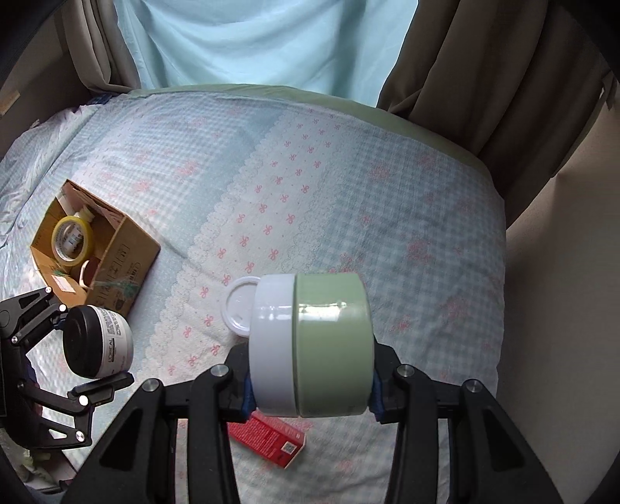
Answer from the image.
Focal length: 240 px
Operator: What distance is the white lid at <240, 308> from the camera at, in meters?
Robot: Around 0.248 m
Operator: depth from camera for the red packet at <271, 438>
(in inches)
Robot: Around 8.0 in
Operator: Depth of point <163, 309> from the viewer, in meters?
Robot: Around 0.291 m
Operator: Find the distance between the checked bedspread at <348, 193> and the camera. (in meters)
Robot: Around 0.361 m
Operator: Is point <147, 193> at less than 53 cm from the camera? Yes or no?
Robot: Yes
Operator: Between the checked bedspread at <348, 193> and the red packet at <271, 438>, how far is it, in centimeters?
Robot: Around 35.3 cm
